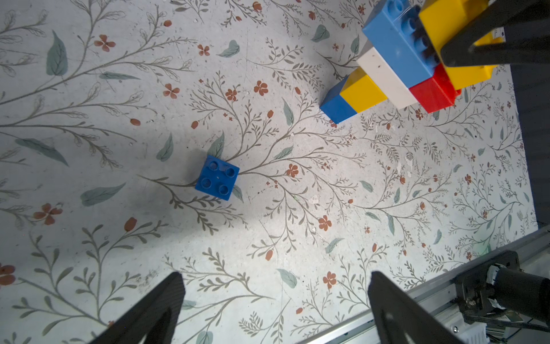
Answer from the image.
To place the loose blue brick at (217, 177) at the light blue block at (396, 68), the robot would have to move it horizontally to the right in the image.
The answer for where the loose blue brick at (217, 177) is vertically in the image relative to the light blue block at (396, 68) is down.
